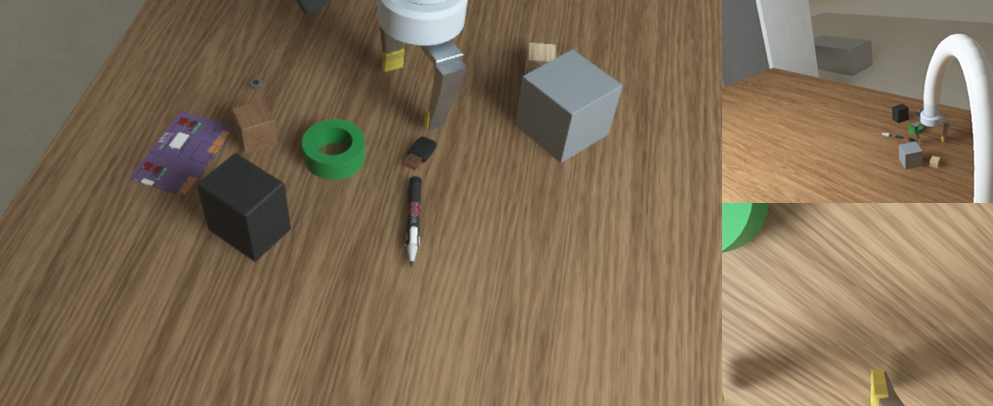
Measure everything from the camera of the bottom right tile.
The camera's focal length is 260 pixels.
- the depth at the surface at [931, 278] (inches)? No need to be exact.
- Roughly 5 inches from the viewpoint.
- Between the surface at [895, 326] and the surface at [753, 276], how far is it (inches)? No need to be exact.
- My estimate is 3 inches.
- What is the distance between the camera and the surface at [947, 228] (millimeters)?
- Estimated at 115 millimeters.
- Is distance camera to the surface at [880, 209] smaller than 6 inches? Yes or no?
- yes
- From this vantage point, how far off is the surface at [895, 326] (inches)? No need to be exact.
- Looks like 5 inches.
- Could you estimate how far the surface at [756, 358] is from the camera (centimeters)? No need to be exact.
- 13 centimeters from the camera.
